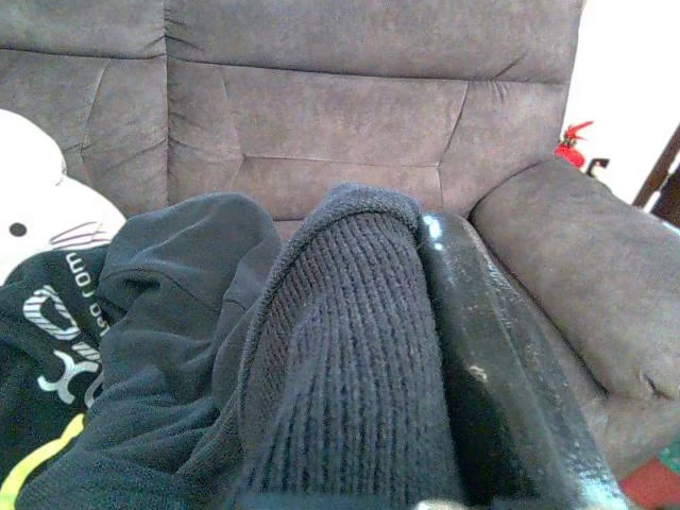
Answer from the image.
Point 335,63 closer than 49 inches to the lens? yep
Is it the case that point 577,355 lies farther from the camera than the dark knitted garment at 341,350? yep
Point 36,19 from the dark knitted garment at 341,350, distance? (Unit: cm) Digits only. 97
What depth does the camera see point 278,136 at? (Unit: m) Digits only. 0.86
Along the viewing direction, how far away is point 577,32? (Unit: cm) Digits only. 95
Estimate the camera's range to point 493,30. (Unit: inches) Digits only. 35
